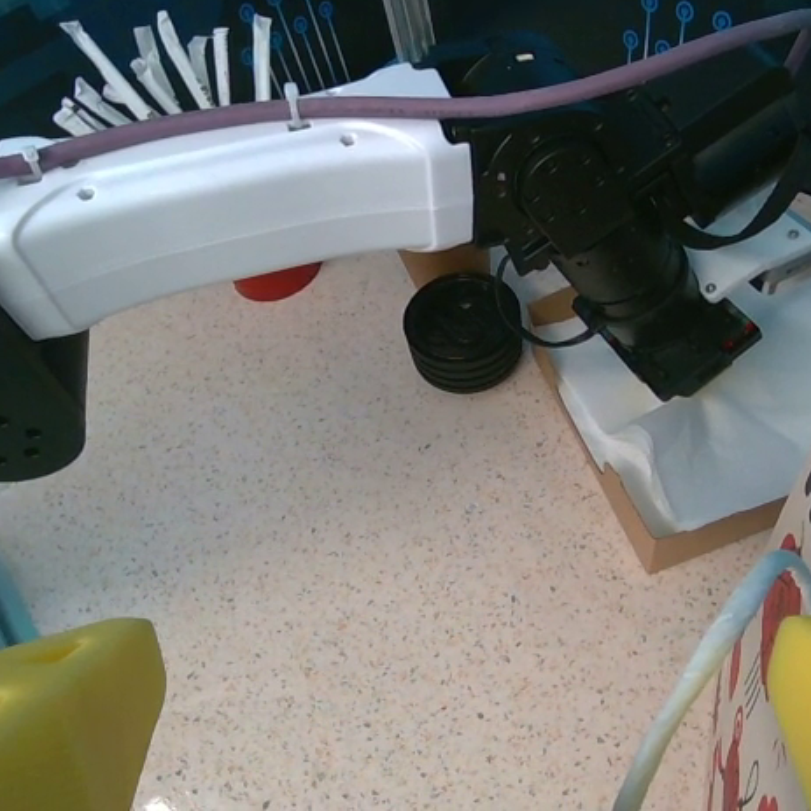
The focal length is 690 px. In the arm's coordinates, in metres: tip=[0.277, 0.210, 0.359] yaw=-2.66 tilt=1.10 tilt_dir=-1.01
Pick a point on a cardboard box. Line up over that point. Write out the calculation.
Cardboard box: at (645, 542)
Where the gripper would land: below the picture
Gap right in the picture: about 0.066 m
Gap up in the picture: about 0.150 m
Picture right, in the arm's axes = (cos(yaw), sin(yaw)) = (cos(-2.66), sin(-2.66)) = (-0.886, -0.463)
Picture up, in the arm's axes = (-sin(yaw), cos(yaw)) = (0.463, -0.886)
Move = gap right * picture right + gap up * picture up = 0.066 * (-0.886, -0.463) + 0.150 * (0.463, -0.886) = (0.011, -0.163) m
New position = tip + move = (0.277, 0.210) + (0.011, -0.163) = (0.288, 0.047) m
Length of the move = sqrt(0.011^2 + (-0.163)^2) = 0.163 m
Lined up already (within 0.02 m)? 0.163 >= 0.02, so no
